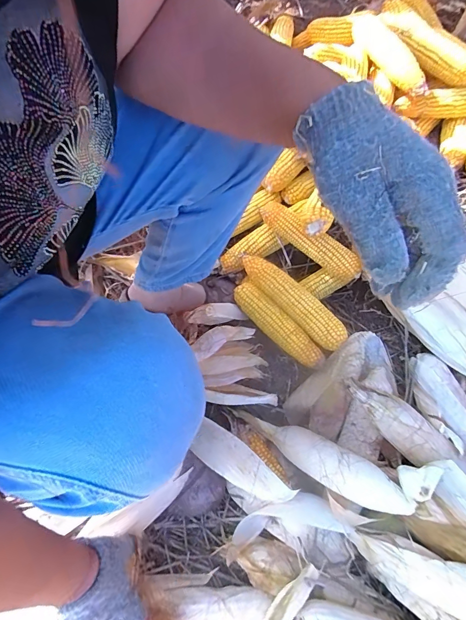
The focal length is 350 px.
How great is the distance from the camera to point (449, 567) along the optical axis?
423 mm

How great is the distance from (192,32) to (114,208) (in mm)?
185

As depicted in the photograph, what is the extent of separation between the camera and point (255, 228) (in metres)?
0.727

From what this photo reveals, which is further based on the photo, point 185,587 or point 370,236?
point 185,587

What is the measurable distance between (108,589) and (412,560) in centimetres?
37.2

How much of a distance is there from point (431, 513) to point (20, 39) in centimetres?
62.9

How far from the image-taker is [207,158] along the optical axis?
1.169ft

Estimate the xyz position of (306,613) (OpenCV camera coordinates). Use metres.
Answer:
(0.089, 0.371, 0.423)

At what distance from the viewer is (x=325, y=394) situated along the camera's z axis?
0.580 metres

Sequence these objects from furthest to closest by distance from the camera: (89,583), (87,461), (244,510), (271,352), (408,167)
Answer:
1. (271,352)
2. (244,510)
3. (89,583)
4. (408,167)
5. (87,461)

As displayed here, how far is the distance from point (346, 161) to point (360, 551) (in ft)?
1.722

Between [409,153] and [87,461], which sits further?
[409,153]

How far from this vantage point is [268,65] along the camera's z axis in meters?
0.262

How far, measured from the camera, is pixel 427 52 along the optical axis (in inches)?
28.96

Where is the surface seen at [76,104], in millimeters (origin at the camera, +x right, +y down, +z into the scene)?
(-98, -130, 219)

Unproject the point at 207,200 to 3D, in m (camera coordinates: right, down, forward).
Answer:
(-0.030, -0.128, 0.406)

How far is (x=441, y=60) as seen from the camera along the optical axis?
2.378ft

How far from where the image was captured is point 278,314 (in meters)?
0.643

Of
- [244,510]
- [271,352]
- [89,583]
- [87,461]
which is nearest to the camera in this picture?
[87,461]

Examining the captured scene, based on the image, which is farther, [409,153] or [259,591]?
[259,591]

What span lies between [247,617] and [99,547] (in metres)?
0.221

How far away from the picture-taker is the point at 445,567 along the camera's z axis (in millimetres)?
423

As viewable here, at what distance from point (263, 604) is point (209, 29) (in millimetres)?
648
